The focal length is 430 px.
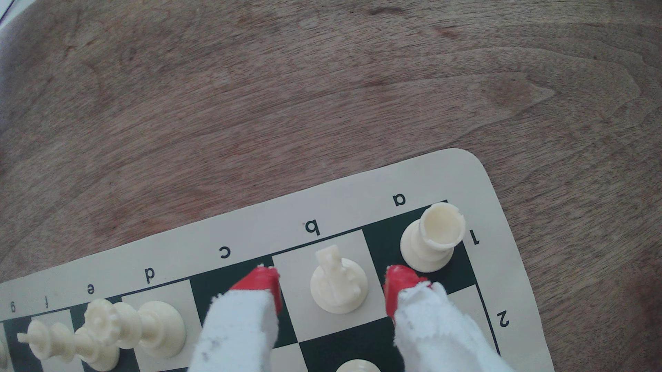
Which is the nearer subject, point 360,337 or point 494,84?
point 360,337

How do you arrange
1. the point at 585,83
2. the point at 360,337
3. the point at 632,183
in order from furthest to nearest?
the point at 585,83
the point at 632,183
the point at 360,337

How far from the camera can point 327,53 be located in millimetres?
201

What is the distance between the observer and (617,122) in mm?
188

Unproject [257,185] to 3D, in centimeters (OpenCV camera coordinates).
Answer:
(-3.8, -0.4, 17.8)

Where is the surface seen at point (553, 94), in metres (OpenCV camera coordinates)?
(0.107, -0.053, 0.193)

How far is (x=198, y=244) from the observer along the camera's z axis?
0.552 ft

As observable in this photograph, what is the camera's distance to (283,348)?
155 mm

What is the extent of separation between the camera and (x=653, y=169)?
0.179 metres

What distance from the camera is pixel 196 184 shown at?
17.8cm

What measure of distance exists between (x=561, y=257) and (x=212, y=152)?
0.538 ft

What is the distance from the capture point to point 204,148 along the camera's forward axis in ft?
0.604

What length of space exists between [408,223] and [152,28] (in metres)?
0.187

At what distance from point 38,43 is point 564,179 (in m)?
0.371

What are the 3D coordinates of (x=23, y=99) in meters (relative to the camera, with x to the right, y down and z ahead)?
(-0.232, -0.068, 0.203)

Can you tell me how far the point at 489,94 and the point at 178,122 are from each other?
151 mm

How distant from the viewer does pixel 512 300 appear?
15.9 cm

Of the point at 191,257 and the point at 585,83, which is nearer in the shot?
the point at 191,257

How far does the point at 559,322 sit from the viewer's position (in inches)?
6.13

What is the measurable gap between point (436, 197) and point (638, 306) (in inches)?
4.84

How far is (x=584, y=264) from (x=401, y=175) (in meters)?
0.095

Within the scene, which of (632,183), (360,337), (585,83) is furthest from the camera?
(585,83)

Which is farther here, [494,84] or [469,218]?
[494,84]
